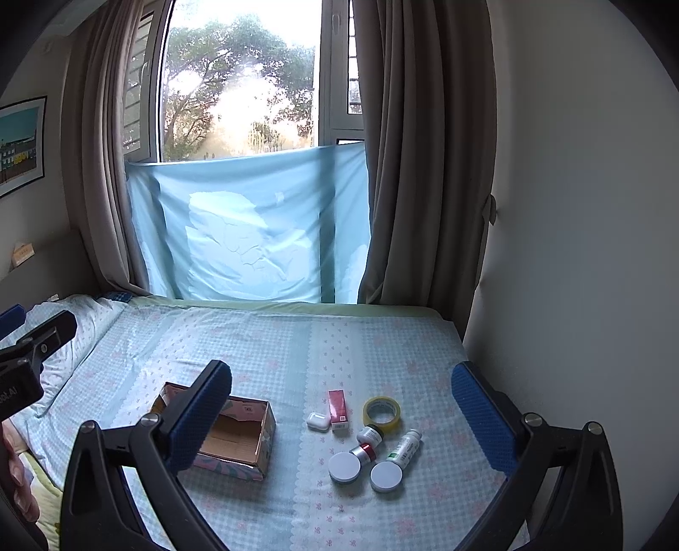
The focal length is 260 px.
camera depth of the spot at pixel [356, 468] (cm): 44.7
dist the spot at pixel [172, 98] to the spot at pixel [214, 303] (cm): 108.4
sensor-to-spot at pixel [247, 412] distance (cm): 56.3
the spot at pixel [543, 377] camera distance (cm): 54.4
